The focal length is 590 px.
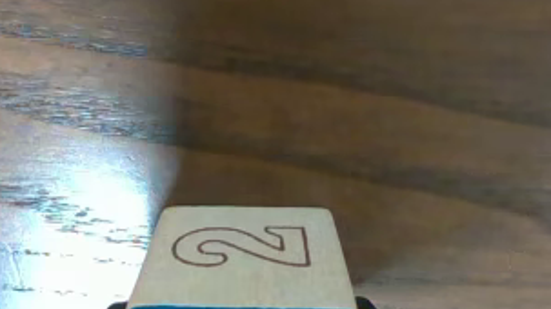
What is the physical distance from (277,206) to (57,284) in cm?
4.4

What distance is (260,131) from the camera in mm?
99

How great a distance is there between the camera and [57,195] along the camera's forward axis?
10.2 cm

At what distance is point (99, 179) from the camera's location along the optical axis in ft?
0.33

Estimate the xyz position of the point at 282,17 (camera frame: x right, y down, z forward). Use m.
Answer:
(0.001, -0.022, 0.093)

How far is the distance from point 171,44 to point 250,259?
3.6 cm

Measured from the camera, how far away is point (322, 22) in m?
0.09

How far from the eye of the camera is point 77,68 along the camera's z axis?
0.311ft

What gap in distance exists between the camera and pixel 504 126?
99 millimetres

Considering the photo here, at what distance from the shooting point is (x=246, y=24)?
9.3 centimetres

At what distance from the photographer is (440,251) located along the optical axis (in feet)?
0.35

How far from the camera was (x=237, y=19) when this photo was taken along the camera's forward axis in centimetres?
9.3

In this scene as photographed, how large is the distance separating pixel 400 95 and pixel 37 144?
0.06 metres

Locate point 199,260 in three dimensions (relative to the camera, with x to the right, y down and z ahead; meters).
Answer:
(-0.011, 0.015, 0.084)

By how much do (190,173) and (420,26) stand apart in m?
0.04

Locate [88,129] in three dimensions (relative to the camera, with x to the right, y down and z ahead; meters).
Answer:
(-0.032, -0.004, 0.098)
